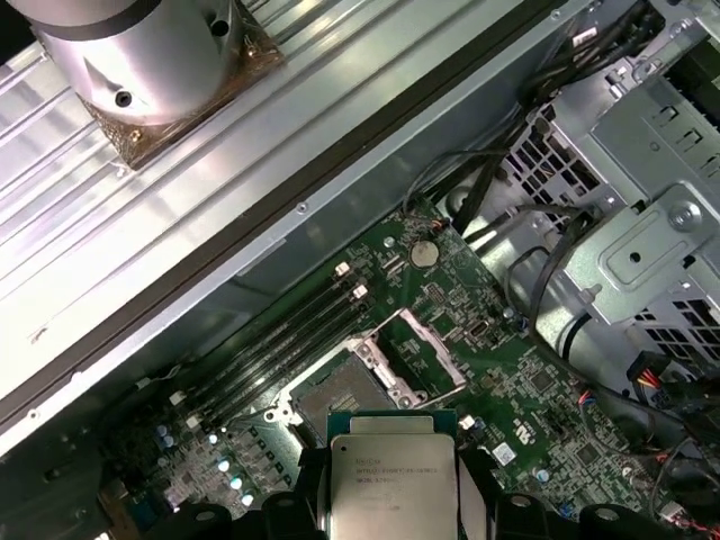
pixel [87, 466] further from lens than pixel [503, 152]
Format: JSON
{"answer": false}
